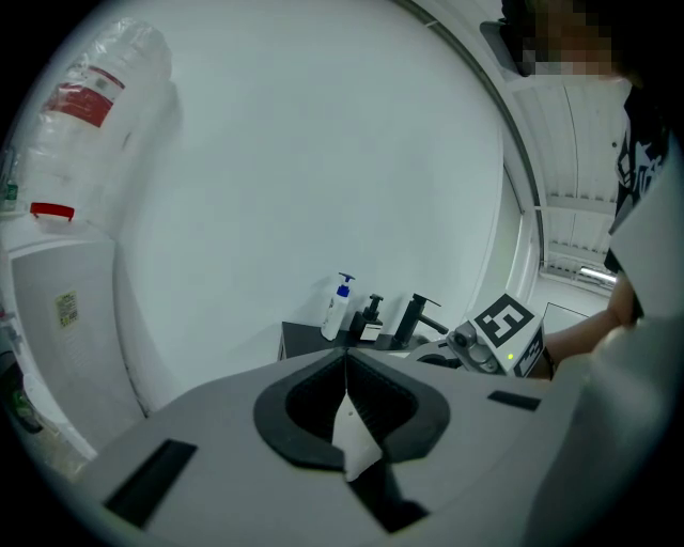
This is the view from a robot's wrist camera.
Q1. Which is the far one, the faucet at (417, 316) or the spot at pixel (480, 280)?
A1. The spot at pixel (480, 280) is more distant.

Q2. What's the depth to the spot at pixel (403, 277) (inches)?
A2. The depth is 20.4 in.

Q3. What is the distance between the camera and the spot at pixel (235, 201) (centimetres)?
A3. Roughly 30.4 cm.

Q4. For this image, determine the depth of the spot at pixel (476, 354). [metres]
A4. Roughly 0.140 m from the viewpoint.

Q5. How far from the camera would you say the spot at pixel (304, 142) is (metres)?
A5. Roughly 0.327 m from the viewpoint.

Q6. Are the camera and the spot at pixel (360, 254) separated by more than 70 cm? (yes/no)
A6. no

